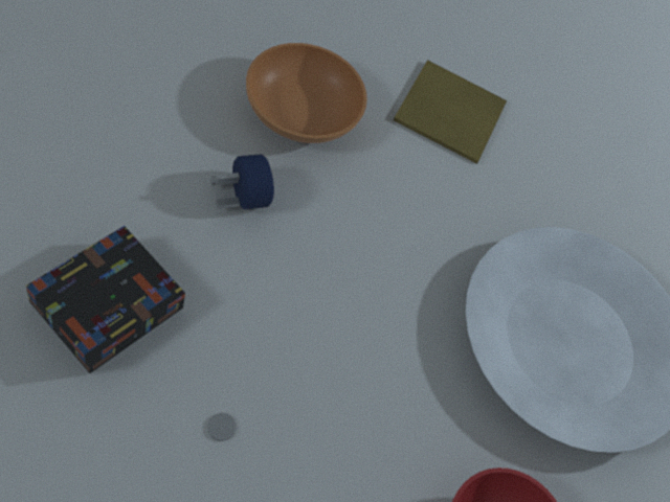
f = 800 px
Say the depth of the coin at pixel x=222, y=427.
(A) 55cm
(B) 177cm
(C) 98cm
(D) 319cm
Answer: (A)
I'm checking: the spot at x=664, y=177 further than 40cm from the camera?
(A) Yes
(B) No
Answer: (A)
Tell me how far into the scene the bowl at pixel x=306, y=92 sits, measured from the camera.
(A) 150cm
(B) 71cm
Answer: (B)
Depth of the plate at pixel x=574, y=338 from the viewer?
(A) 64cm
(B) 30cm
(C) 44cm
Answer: (A)
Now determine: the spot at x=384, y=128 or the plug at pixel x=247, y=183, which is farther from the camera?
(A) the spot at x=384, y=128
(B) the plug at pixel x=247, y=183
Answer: (A)
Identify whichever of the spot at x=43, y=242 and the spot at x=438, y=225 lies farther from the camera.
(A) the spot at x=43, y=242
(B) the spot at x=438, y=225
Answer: (B)
